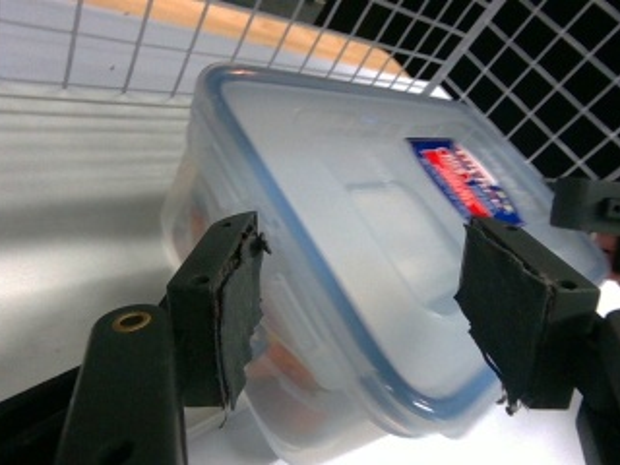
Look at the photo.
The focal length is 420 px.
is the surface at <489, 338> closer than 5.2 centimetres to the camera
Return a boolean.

False

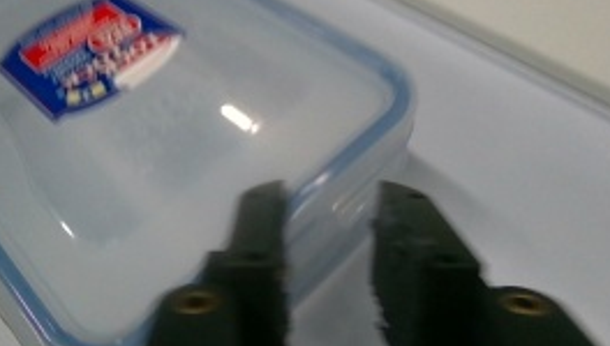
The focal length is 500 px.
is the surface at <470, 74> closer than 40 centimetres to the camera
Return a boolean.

True

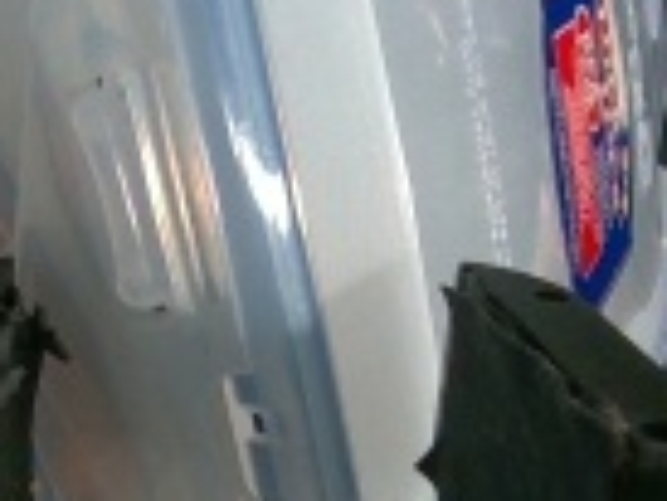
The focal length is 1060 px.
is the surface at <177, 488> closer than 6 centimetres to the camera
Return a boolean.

False

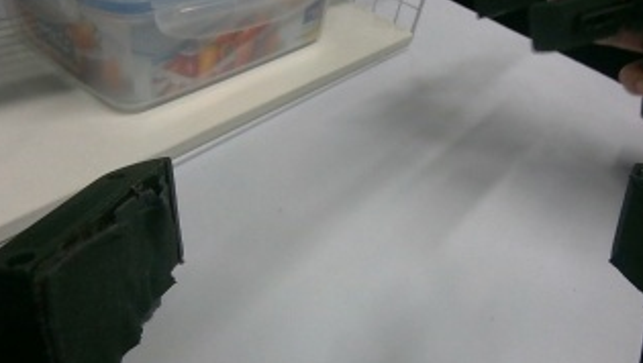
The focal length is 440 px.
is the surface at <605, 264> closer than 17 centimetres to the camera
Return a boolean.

False

